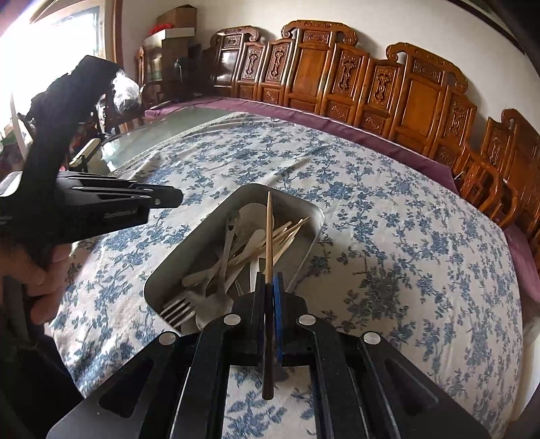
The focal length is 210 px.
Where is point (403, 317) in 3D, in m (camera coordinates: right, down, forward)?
(0.173, 0.115, 0.208)

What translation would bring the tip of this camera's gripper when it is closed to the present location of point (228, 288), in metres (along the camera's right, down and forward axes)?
(-0.046, 0.030, 0.092)

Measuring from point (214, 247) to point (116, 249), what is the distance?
16.3 centimetres

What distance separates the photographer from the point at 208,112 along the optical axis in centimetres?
70.3

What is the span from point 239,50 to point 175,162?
1419mm

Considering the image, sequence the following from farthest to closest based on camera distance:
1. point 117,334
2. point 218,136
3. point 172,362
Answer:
point 218,136
point 117,334
point 172,362

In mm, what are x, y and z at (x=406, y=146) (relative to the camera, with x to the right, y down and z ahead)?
(779, -459, 920)

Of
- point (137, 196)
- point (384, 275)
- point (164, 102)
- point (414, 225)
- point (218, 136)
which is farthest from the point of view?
point (164, 102)

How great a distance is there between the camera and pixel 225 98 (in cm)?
132.8

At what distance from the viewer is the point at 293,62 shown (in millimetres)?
1033

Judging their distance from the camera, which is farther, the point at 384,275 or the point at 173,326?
the point at 384,275

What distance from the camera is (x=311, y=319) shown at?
0.079 metres

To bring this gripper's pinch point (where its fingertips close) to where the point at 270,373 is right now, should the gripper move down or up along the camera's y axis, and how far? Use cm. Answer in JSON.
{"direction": "down", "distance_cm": 4.1}

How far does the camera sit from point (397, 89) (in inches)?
31.49

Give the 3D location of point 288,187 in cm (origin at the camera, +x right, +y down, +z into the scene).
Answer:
(3.5, -7.3, 37.2)

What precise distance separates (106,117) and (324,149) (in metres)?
1.507

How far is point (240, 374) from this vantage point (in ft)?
0.548

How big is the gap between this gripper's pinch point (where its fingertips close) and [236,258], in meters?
0.114

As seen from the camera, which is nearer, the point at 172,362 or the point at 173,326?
the point at 172,362

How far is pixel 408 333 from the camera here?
192 mm

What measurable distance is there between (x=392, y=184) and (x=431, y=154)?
824mm

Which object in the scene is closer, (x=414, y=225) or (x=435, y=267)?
(x=435, y=267)

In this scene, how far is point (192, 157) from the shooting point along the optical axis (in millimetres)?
445

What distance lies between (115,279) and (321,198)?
35.4cm

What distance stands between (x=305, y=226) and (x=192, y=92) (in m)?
1.746

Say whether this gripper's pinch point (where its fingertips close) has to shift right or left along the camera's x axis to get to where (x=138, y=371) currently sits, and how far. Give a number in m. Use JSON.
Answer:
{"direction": "left", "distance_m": 0.045}

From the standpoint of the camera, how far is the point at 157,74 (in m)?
1.229
